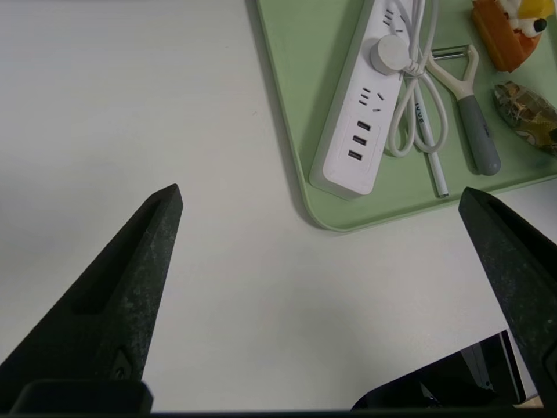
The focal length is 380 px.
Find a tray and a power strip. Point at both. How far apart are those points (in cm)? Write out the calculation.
Tray: at (308, 25), depth ≈ 34.6 cm
Power strip: at (344, 170), depth ≈ 30.6 cm
Gap in the image plane ≈ 14.2 cm
Depth gap = 34.6 − 30.6 = 4.0 cm
Straight-line distance = √(gap in the image plane² + depth gap²) = √(14.2² + 4.0²) = 14.8 cm
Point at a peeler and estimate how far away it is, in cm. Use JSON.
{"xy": [486, 157], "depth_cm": 37.5}
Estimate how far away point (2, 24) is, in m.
0.266
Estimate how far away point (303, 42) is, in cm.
34.2
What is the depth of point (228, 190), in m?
0.306
